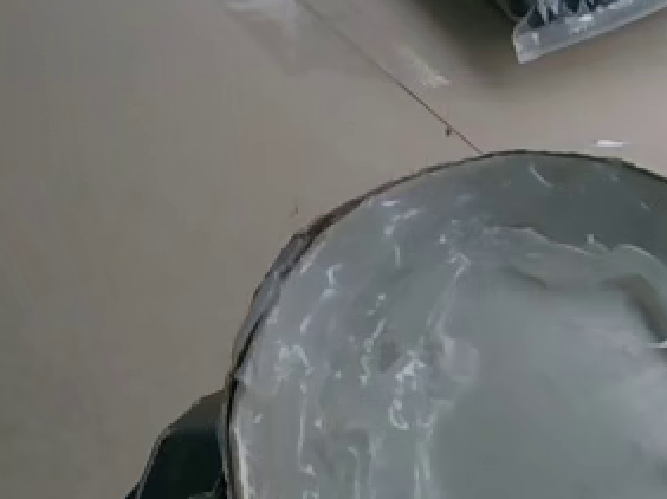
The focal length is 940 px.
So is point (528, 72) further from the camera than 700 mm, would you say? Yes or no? No
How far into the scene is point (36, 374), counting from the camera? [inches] Point (36, 374) appears at a camera distance of 12.0 in.
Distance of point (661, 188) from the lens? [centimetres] The distance between the lens and point (661, 188) is 8.0 cm.
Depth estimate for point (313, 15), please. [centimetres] Measured from the camera, point (313, 15) is 46.3 cm away.
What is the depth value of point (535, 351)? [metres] The distance from the camera to point (535, 351) is 0.075 m.
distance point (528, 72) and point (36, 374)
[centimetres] The distance from point (528, 72) to point (36, 374) is 24.8 cm.
